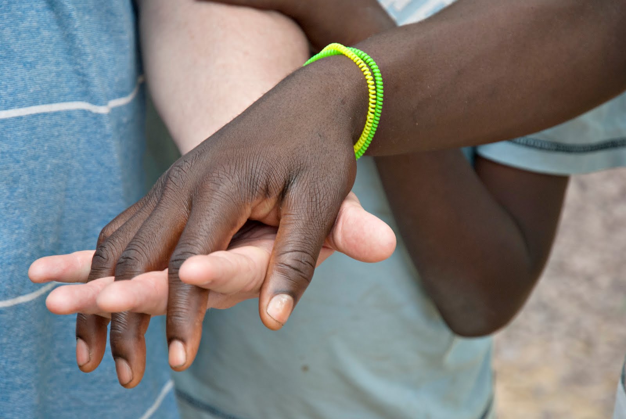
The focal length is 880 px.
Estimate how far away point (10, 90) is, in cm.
39.6
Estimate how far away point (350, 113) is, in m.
0.372
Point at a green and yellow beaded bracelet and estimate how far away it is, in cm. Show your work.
Position in the image: (372, 89)
Opposite edges: (348, 47), (371, 142)
Size in the image = √((371 - 348)² + (142 - 47)²) = 98 px
True size ≈ 4.3 cm
Distance = focal length · true size / size in the image = 880 · 4.3 / 98 = 38.6 cm
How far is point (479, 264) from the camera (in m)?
0.529
